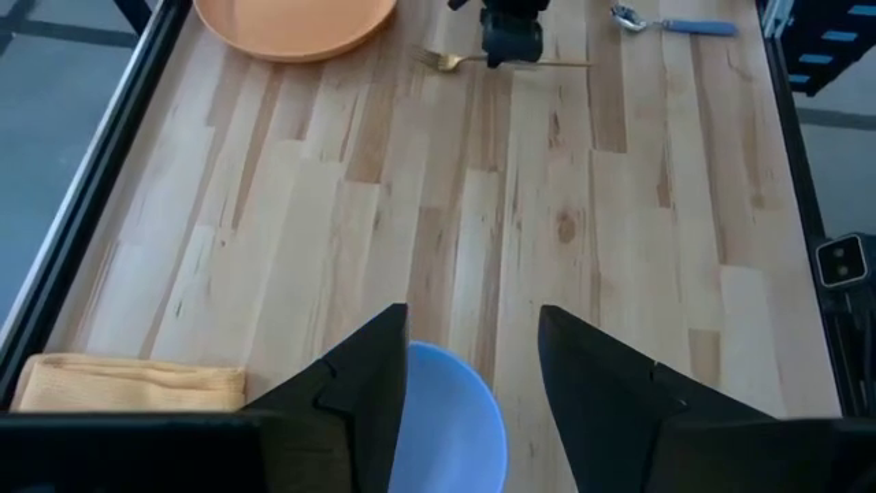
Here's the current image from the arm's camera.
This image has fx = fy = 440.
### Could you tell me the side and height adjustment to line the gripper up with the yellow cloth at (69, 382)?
left 32.3 cm and down 17.4 cm

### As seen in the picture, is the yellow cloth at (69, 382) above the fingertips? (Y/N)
N

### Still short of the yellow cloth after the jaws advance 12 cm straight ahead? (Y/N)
Y

